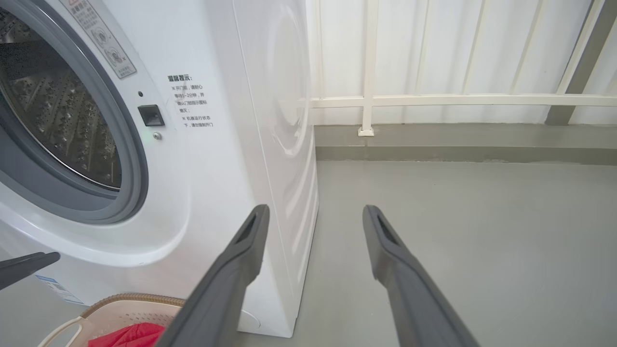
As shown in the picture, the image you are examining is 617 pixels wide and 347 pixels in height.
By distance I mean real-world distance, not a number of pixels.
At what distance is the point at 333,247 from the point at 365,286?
0.489ft

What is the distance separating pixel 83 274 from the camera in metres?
0.452

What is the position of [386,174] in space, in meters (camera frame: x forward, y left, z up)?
(1.017, -0.343, 0.077)

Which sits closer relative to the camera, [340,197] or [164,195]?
[164,195]

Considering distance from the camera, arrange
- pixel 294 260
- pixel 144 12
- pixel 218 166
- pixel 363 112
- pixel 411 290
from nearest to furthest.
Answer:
pixel 411 290 → pixel 144 12 → pixel 218 166 → pixel 294 260 → pixel 363 112

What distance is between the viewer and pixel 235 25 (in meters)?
0.213

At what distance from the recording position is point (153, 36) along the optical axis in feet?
0.605

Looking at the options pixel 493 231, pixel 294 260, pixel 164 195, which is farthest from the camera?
pixel 493 231

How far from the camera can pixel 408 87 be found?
1.089 m

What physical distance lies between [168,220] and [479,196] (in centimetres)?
96.2

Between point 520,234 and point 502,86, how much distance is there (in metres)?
0.738

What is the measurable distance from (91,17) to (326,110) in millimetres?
1077

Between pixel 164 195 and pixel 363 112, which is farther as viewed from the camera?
pixel 363 112

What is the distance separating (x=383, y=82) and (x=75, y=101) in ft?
3.645

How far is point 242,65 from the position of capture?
0.752 feet

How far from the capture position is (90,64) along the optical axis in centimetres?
22.4

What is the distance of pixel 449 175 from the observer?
96.8 cm

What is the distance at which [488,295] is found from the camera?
0.532 m

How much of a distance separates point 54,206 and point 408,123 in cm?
133.1

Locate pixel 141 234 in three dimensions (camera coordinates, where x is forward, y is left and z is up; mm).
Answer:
(374, 264, -67)

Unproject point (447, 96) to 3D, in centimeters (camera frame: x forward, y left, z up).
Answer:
(103.2, -62.3, 42.6)

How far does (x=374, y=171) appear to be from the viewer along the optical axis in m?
1.048

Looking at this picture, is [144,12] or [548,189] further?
[548,189]
